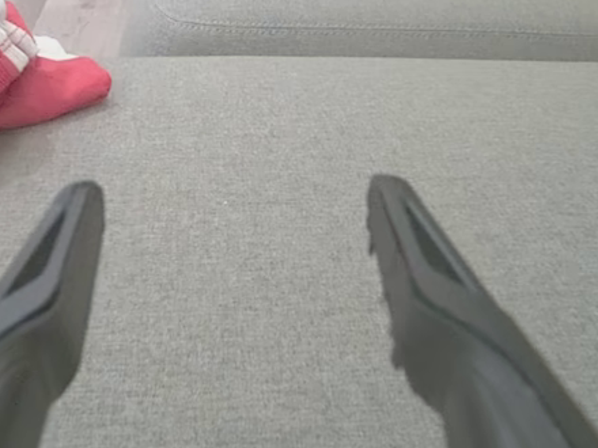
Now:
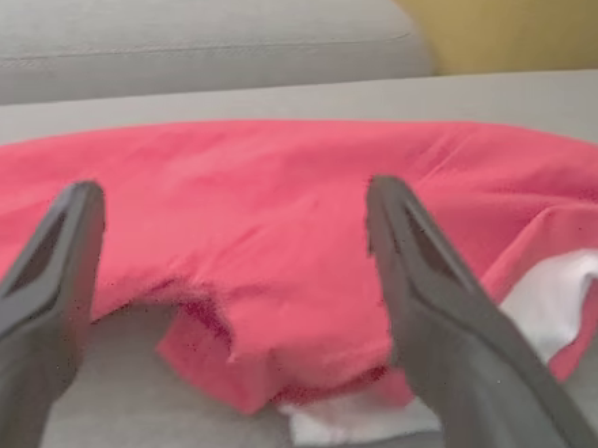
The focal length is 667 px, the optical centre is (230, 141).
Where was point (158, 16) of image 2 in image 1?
[390, 0]
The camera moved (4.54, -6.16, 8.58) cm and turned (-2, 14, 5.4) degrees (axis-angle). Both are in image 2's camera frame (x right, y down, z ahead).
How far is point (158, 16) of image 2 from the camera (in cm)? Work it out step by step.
In image 1: (390, 0)
Lens distortion: small
Without the rotation = (390, 0) rotated by (2, -14, -5.4) degrees = (210, -27)
Shift in x = 210 - 158 = 52 px
Pixels from centre = 210 - 230 = -20 px
Depth = (focal length · move right - pixels from centre · move ahead) / shift = (667 · 4.54 - (-20) · 8.58) / 52 = (3028.18 - (-171.6)) / 52 = 3199.78 / 52 = 61.5 cm
